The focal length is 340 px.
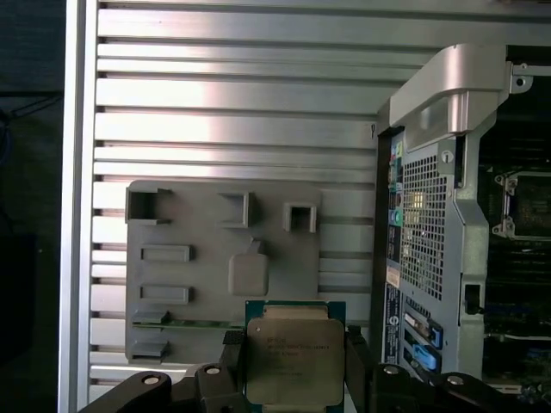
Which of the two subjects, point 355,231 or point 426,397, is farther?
point 355,231

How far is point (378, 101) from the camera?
15.41 inches

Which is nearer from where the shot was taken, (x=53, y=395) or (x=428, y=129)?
(x=428, y=129)

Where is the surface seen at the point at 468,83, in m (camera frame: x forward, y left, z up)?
(0.220, -0.127, 0.083)

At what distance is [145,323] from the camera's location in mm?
365

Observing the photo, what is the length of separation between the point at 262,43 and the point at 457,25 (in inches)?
8.94

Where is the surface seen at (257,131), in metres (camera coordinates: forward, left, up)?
(0.393, 0.018, 0.091)

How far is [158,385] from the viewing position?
0.327ft

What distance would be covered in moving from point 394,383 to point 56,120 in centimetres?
147.3

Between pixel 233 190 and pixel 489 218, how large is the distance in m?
0.280

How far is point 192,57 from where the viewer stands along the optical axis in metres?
0.393

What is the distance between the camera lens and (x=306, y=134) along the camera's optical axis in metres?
0.393

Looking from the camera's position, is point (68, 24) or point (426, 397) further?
point (68, 24)

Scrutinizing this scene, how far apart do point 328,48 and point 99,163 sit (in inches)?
11.67

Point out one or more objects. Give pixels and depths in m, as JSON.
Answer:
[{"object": "cpu", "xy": [294, 358], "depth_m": 0.148}]

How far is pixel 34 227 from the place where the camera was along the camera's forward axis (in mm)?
1246

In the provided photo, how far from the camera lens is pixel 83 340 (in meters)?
0.397

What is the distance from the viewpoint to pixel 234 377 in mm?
115
